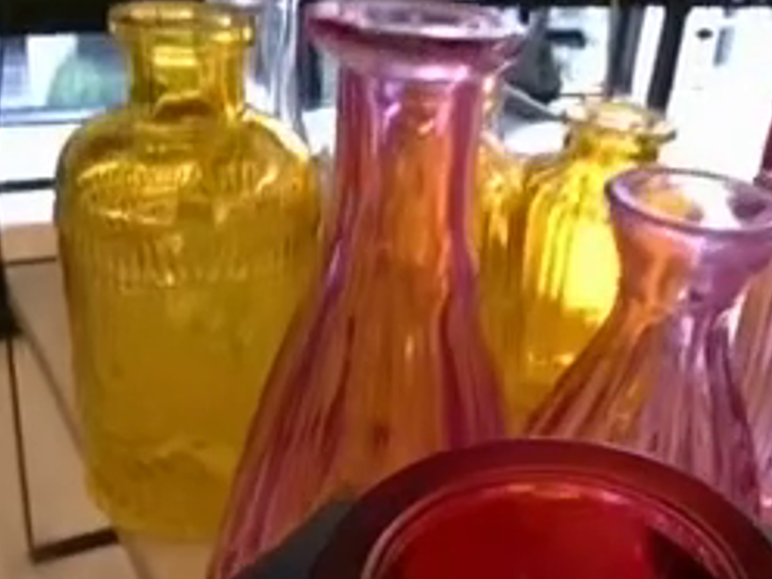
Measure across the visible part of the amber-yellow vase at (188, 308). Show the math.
Physical size ≈ 13.3 cm
Edge pixels: (188, 1), (188, 536)
Size in pixels = 536 - 1 = 535 px
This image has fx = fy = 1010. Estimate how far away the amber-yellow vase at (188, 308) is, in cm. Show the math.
Distance = focal length · physical size / size in pixels = 1010 · 13.3 / 535 = 25.1 cm
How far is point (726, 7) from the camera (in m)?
2.904
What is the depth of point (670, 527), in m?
0.084
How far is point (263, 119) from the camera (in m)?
0.245
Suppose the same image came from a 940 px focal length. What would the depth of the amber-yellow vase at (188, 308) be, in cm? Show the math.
Distance = focal length · physical size / size in pixels = 940 · 13.3 / 535 = 23.4 cm
